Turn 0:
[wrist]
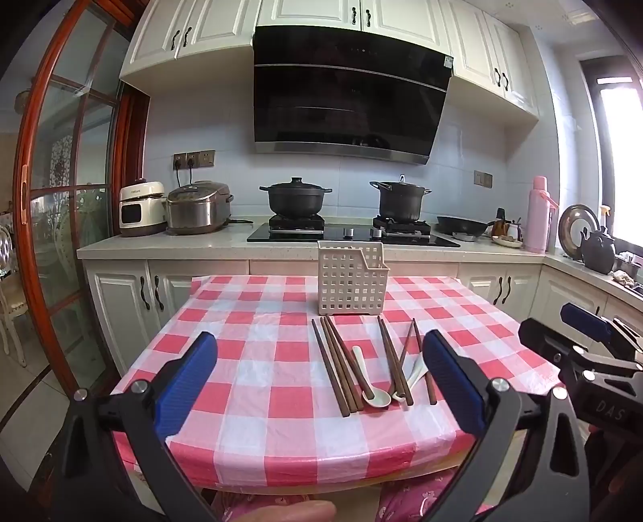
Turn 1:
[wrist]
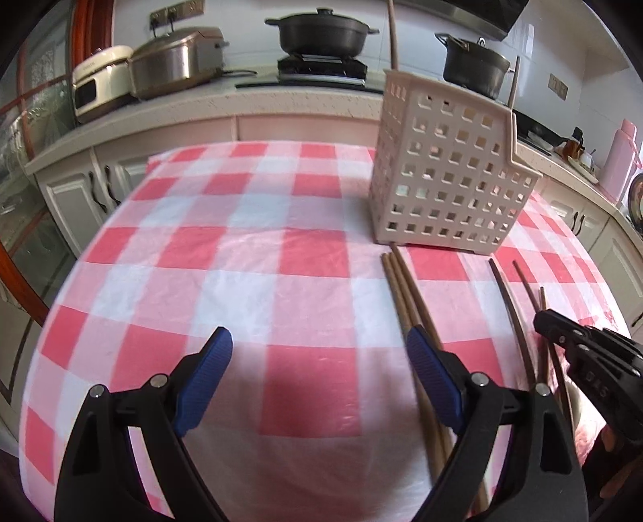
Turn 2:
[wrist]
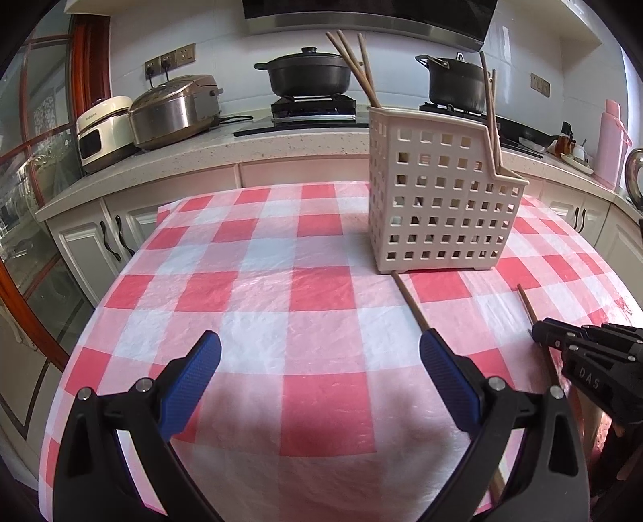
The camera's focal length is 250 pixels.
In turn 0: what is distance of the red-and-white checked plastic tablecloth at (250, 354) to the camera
Approx. 38 centimetres.

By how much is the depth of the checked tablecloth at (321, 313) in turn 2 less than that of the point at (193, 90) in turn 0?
83 centimetres.

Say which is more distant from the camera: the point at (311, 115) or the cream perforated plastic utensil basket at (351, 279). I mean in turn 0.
The point at (311, 115).

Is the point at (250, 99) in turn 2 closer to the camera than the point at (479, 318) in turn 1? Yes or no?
No.

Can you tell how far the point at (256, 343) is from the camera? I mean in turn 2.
Approx. 18 centimetres.

